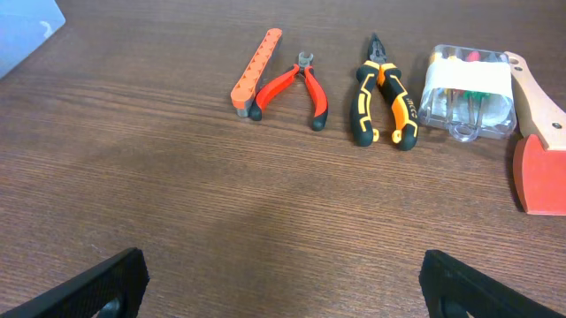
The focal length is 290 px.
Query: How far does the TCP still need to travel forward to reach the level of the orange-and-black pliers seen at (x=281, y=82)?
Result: Close to 22.0 centimeters.
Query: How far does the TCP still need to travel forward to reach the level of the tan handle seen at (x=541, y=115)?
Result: Close to 16.7 centimeters.
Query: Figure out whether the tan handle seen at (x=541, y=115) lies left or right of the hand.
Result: The answer is right.
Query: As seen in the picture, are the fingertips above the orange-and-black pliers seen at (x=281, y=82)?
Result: No.
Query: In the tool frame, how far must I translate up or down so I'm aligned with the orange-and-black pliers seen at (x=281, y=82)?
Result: It's 2.1 centimeters up.
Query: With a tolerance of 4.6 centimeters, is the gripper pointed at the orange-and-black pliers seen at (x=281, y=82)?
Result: yes
